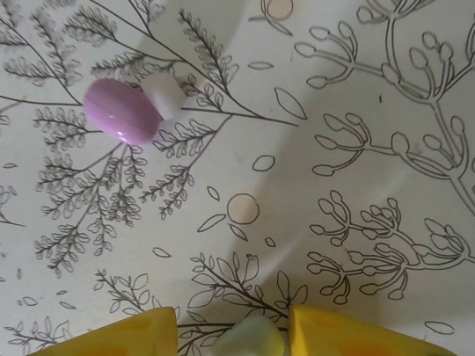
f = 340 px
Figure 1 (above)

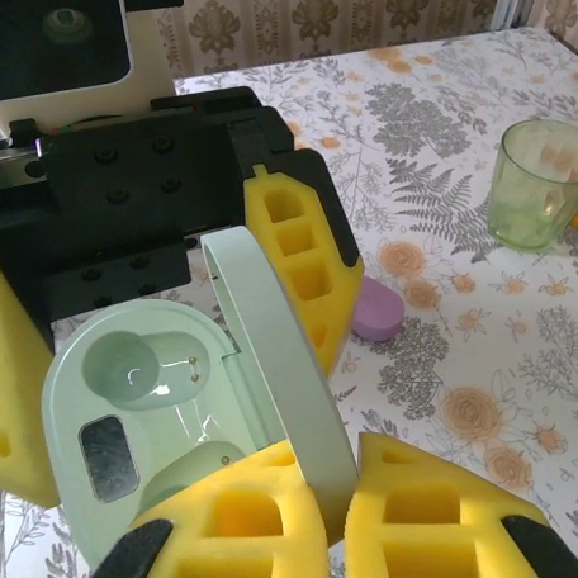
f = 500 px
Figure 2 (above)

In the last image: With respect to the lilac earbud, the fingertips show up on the left side of the frame.
